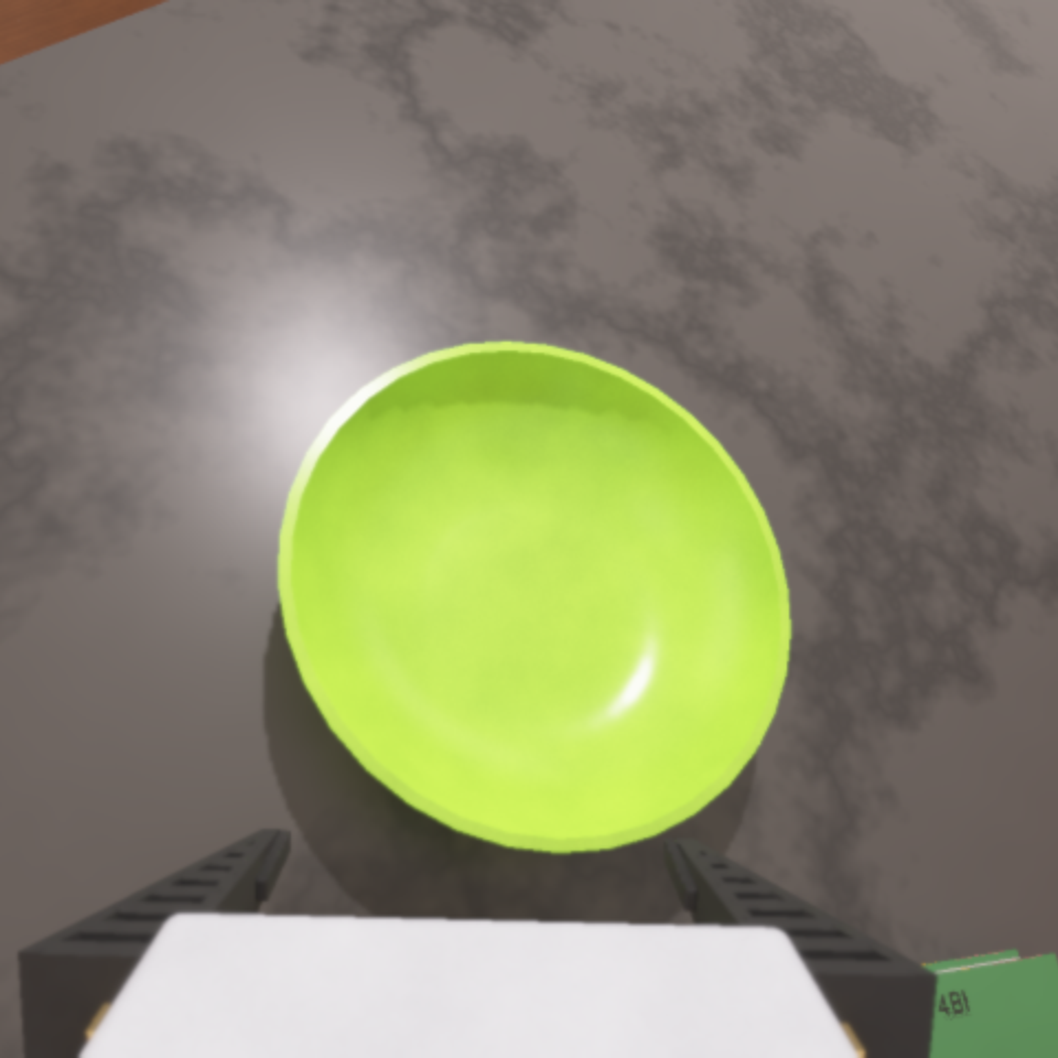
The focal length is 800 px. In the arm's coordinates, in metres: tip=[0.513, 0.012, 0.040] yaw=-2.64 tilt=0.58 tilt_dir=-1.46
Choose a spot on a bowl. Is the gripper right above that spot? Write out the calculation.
Bowl: at (534, 596)
Going straight down, the gripper lands at: (429, 849)
Gap right in the image: about 0.028 m
Gap up in the image: about 0.072 m
Image right, in the arm's axes = (cos(yaw), sin(yaw)) = (cos(-2.64), sin(-2.64)) = (-0.877, -0.481)
Image up, in the arm's axes = (-sin(yaw), cos(yaw)) = (0.481, -0.877)
Move = gap right * image right + gap up * image up = 0.028 * (-0.877, -0.481) + 0.072 * (0.481, -0.877) = (0.010, -0.077) m
New position = tip + move = (0.513, 0.012) + (0.010, -0.077) = (0.523, -0.065) m
Length of the move = sqrt(0.010^2 + (-0.077)^2) = 0.078 m
Lined up (within 0.02 m)? 0.078 >= 0.02, so no
